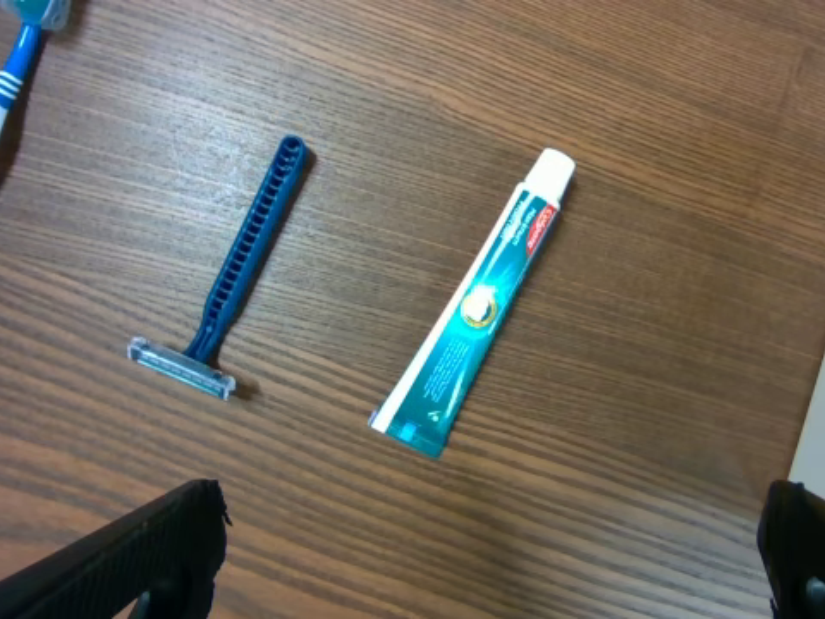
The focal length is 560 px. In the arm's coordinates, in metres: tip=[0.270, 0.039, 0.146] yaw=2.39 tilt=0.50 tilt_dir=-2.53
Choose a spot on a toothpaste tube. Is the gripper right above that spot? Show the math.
Toothpaste tube: at (413, 418)
Where the gripper would land: (455, 397)
Gap right in the image ≈ -0.018 m
Gap up in the image ≈ -0.009 m
Image right, in the arm's axes = (cos(yaw), sin(yaw)) = (cos(2.39), sin(2.39)) = (-0.731, 0.683)
Image up, in the arm's axes = (-sin(yaw), cos(yaw)) = (-0.683, -0.731)
Move = gap right · image right + gap up · image up = -0.018 · (-0.731, 0.683) + (-0.009) · (-0.683, -0.731) = (0.019, -0.006) m
Target = tip + move = (0.270, 0.039) + (0.019, -0.006) = (0.289, 0.033) m
Length of the move = √(0.019² + (-0.006)²) = 0.01992 m
Lined up (within 0.02 m)? 0.01992 < 0.02, so yes
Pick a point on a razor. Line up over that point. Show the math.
Razor: at (183, 367)
Where the gripper would land: (455, 397)
Gap right in the image ≈ -0.111 m
Gap up in the image ≈ 0.014 m
Image right, in the arm's axes = (cos(yaw), sin(yaw)) = (cos(2.39), sin(2.39)) = (-0.731, 0.683)
Image up, in the arm's axes = (-sin(yaw), cos(yaw)) = (-0.683, -0.731)
Move = gap right · image right + gap up · image up = -0.111 · (-0.731, 0.683) + 0.014 · (-0.683, -0.731) = (0.072, -0.086) m
Target = tip + move = (0.270, 0.039) + (0.072, -0.086) = (0.342, -0.047) m
Length of the move = √(0.072² + (-0.086)²) = 0.112 m
Lined up already (within 0.02 m)? 0.112 ≥ 0.02, so no
